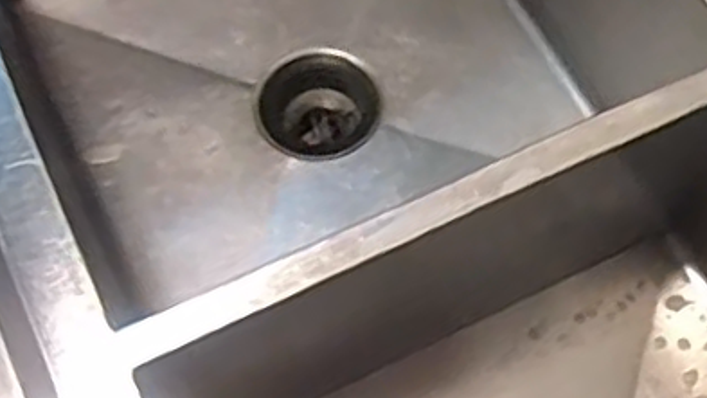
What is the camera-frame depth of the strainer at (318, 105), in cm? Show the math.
Edges: (255, 105), (383, 105)
Real size across the line of sight ≈ 11.8 cm
Size in the image = 383 - 255 = 128 px
Focal length ≈ 1000 px
Depth = focal length × real size / size in the image = 1000 × 11.8 / 128 = 92.2 cm
